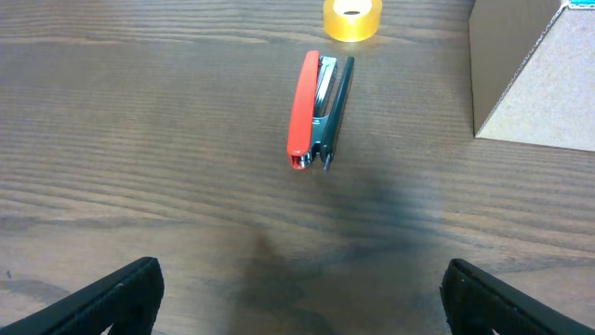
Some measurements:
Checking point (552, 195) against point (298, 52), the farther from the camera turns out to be point (298, 52).
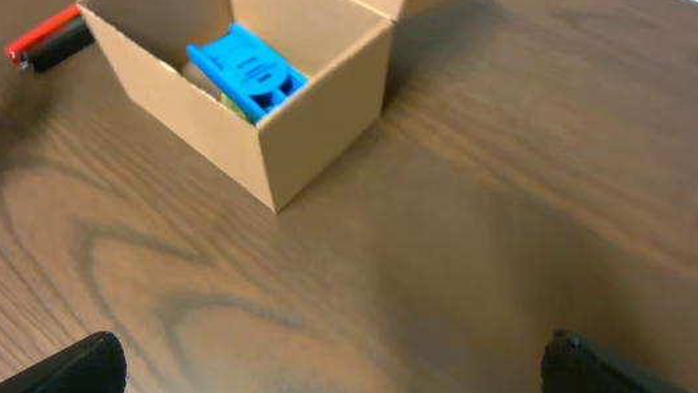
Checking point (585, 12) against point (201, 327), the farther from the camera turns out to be point (585, 12).
